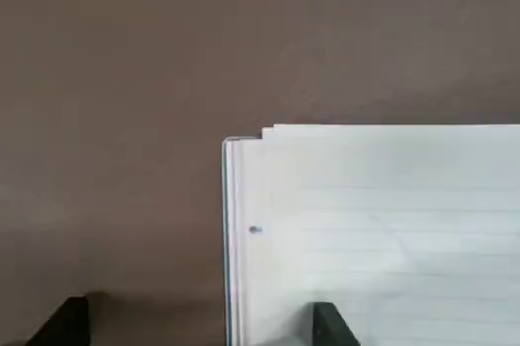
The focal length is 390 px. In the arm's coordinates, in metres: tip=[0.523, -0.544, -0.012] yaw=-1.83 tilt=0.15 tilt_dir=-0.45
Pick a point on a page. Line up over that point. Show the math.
Page: pixel (391, 225)
Where the gripper would land: (203, 305)
Gap right in the picture ≈ 0.071 m
Gap up in the picture ≈ 0.033 m
Picture right, in the arm's axes = (cos(yaw), sin(yaw)) = (cos(-1.83), sin(-1.83)) = (-0.256, -0.967)
Picture up, in the arm's axes = (-sin(yaw), cos(yaw)) = (0.967, -0.256)
Move = gap right * picture right + gap up * picture up = 0.071 * (-0.256, -0.967) + 0.033 * (0.967, -0.256) = (0.014, -0.077) m
Goal = tip + move = (0.523, -0.544) + (0.014, -0.077) = (0.537, -0.621) m
Distance to move = sqrt(0.014^2 + (-0.077)^2) = 0.078 m
Lined up before moving (within 0.02 m)? 0.078 >= 0.02, so no
